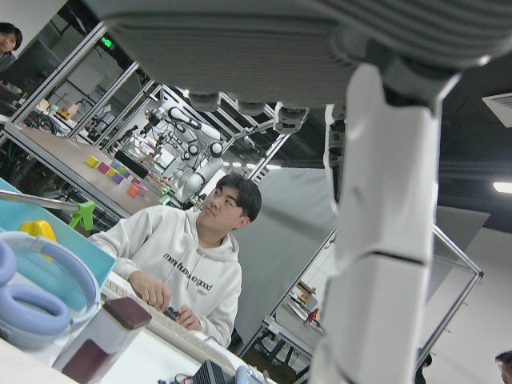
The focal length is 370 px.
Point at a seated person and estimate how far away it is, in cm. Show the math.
Position in the image: (191, 273)
Edge pixels: (102, 232), (238, 262)
Apparent size = √((238 - 102)² + (262 - 232)²) = 139 px
True size ≈ 52.3 cm
Depth = focal length × true size / apparent size = 370 × 52.3 / 139 = 139.2 cm
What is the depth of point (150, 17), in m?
0.082
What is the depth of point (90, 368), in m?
0.538
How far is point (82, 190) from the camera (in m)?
2.017
